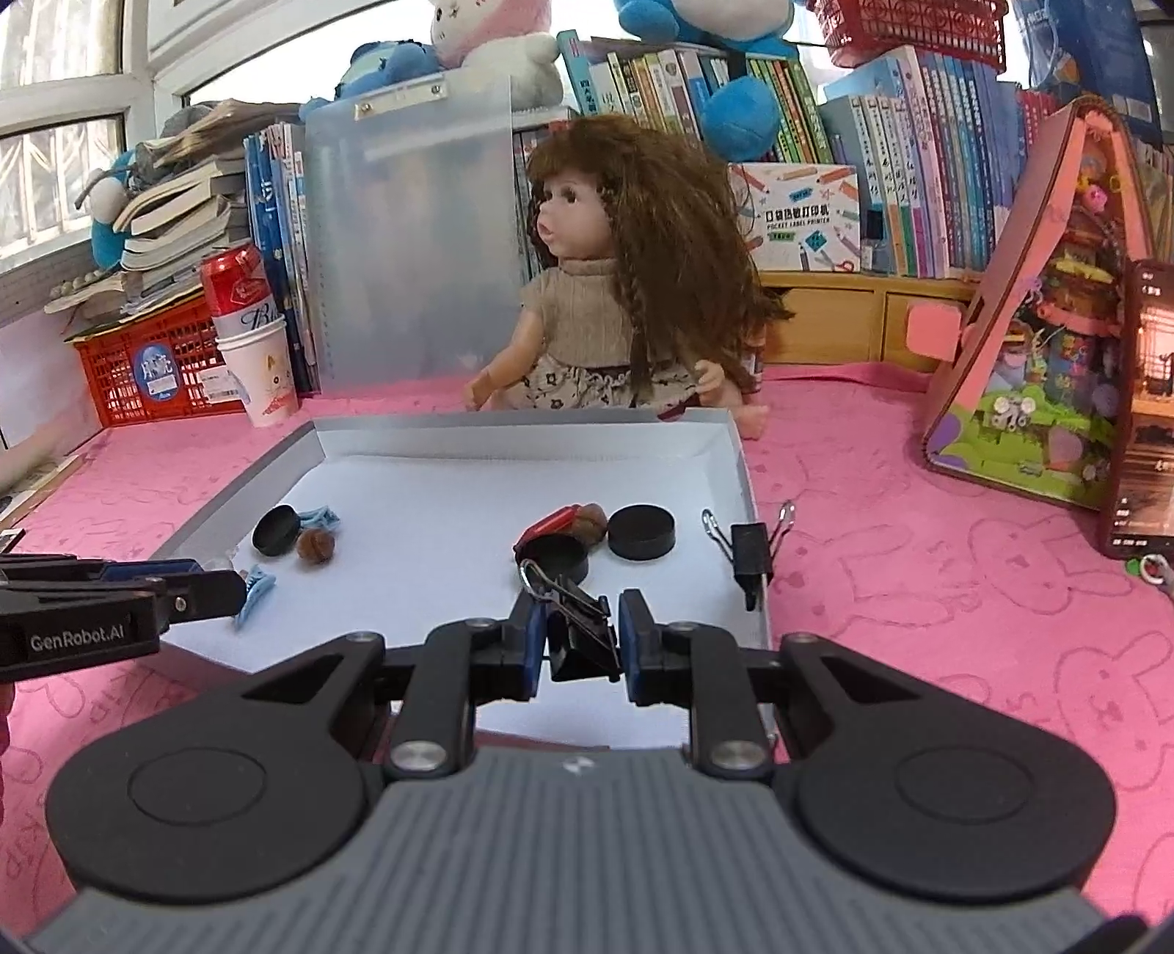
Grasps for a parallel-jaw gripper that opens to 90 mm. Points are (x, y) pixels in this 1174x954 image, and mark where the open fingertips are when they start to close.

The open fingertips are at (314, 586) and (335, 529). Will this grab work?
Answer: No

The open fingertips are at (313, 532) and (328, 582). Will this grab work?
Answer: No

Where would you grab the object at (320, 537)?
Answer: [[300, 572], [340, 540]]

